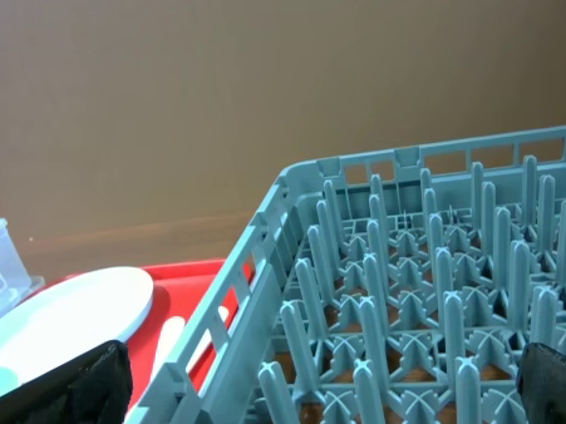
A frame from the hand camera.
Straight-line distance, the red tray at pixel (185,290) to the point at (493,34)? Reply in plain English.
Roughly 0.498 m.
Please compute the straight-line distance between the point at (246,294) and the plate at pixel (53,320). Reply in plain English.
0.273 m or so.
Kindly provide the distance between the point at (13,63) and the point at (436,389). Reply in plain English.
About 0.703 m, straight-line.
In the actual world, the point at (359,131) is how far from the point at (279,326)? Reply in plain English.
They're about 0.326 m apart.
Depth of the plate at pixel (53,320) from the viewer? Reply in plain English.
Close to 0.479 m.
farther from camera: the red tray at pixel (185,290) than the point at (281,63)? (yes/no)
No
